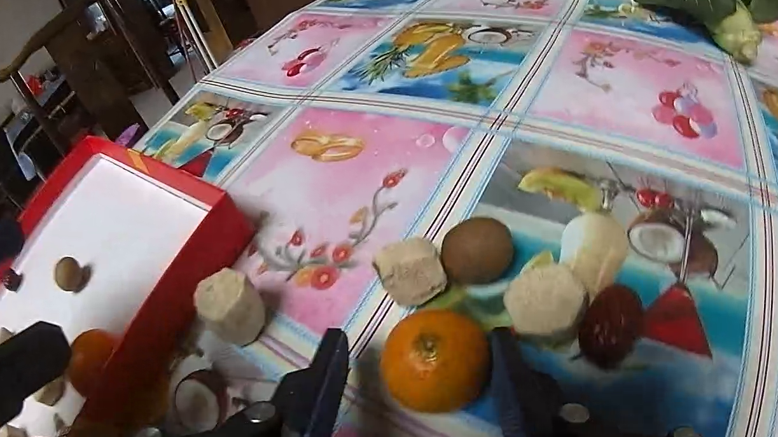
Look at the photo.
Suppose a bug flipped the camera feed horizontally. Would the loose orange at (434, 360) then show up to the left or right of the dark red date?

Right.

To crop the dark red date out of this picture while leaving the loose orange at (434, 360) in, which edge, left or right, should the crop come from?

Right.

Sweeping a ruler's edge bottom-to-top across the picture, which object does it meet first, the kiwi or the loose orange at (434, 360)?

The loose orange.

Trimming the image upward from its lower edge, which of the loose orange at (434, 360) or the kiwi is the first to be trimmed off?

The loose orange.

